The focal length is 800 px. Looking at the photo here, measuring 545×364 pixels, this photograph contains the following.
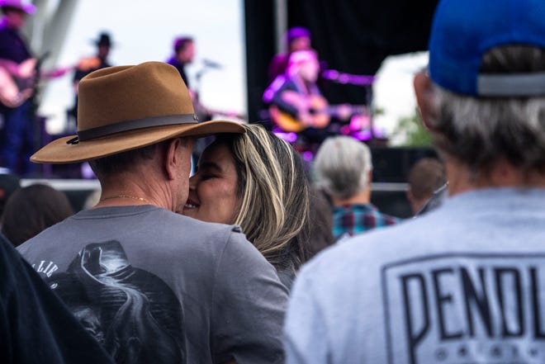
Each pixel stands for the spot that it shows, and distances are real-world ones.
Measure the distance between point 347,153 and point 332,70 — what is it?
8.52m

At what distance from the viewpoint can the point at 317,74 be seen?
464 inches

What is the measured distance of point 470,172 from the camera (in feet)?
3.38

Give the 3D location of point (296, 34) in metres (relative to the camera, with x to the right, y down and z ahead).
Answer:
(0.32, -2.03, 10.95)

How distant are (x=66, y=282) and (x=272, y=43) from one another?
10456mm

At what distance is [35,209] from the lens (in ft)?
9.56

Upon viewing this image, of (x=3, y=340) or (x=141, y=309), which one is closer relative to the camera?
(x=3, y=340)

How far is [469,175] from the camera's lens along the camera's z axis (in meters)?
1.03

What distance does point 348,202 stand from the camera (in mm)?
3818

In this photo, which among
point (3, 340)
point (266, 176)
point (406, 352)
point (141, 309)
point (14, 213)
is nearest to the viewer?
point (406, 352)

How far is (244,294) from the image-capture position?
5.14 feet

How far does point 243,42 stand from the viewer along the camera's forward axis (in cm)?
1164

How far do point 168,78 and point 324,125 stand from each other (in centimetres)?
961

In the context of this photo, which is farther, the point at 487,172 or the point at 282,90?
the point at 282,90

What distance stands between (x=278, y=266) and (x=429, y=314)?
102 centimetres

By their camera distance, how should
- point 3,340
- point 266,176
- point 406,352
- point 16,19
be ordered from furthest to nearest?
point 16,19 → point 266,176 → point 3,340 → point 406,352

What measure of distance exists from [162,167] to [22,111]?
26.6 feet

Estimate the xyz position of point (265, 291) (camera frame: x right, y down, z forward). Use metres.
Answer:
(-0.01, 0.22, 1.59)

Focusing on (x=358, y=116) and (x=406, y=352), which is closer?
(x=406, y=352)

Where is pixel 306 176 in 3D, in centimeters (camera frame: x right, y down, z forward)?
(9, -2, 216)

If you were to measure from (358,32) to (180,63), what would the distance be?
10.5 ft

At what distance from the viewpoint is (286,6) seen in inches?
472

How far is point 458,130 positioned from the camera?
101 cm
